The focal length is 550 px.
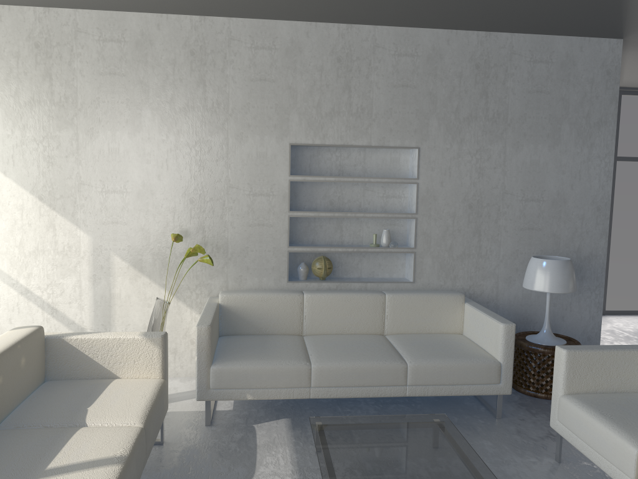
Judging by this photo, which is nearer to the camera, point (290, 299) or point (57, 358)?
point (57, 358)

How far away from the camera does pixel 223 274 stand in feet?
12.8

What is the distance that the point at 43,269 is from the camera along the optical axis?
12.4 feet

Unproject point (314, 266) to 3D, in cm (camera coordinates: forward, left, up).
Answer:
(405, 3, -20)

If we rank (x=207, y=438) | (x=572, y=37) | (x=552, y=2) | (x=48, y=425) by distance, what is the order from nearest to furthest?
(x=48, y=425) → (x=207, y=438) → (x=552, y=2) → (x=572, y=37)

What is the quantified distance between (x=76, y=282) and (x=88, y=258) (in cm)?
18

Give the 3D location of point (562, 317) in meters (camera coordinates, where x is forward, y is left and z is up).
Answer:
(4.22, -1.86, -0.59)

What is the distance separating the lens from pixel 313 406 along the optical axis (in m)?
3.48

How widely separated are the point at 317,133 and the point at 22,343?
7.42ft

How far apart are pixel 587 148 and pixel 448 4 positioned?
160 centimetres

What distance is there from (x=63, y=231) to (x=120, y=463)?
2207 millimetres

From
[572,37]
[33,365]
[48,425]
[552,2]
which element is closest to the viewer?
[48,425]

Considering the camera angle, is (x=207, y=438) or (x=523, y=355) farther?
(x=523, y=355)

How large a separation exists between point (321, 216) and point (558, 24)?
206cm

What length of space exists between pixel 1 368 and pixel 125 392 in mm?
555

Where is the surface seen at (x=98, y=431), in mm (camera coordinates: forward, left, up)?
(2239, 892, -779)

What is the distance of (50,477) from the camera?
189 cm

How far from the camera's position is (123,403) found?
2.52 m

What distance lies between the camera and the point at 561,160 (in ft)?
13.4

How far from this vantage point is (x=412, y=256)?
161 inches

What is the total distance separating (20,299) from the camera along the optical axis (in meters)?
3.77

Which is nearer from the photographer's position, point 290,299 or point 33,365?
point 33,365

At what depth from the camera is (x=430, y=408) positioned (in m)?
3.50
